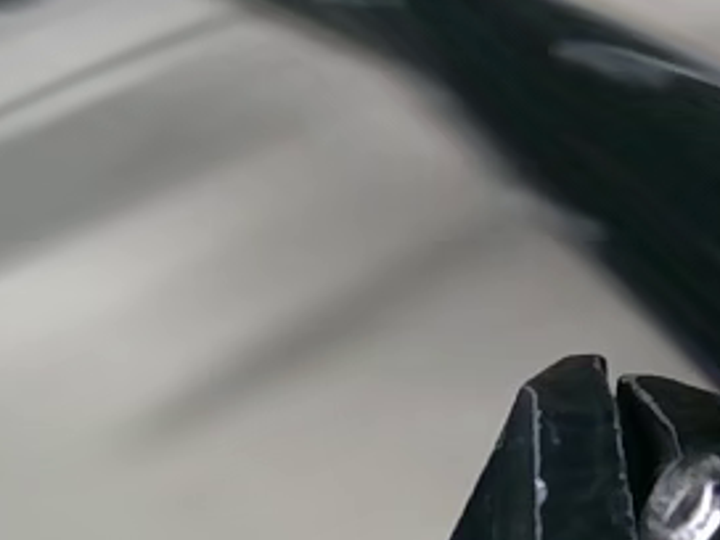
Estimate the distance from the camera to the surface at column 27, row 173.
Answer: Measured from the camera, the surface at column 27, row 173 is 29.7 cm away.
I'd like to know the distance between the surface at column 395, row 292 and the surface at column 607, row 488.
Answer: The direct distance between the surface at column 395, row 292 and the surface at column 607, row 488 works out to 14.8 cm.
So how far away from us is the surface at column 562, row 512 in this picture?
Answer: Measured from the camera, the surface at column 562, row 512 is 6.7 cm away.
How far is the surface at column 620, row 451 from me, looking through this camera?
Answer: The range from the camera to the surface at column 620, row 451 is 7.2 cm.
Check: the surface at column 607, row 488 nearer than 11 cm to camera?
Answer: yes
